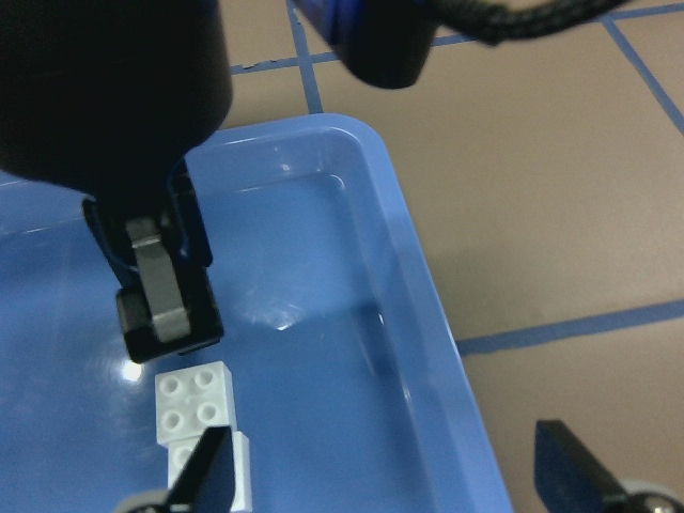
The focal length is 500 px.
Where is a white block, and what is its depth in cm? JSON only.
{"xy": [193, 395], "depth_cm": 24.3}
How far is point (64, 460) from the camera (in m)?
0.25
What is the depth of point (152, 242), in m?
0.17
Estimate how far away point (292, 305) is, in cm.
28.3
